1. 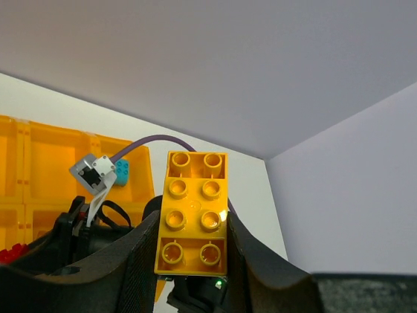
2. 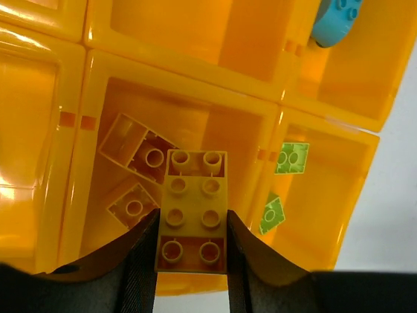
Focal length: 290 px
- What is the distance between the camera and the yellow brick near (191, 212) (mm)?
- It's roughly 137 mm from the lens.
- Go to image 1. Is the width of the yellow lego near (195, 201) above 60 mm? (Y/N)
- N.
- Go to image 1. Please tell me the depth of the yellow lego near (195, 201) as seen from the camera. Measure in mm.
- The depth is 136 mm.
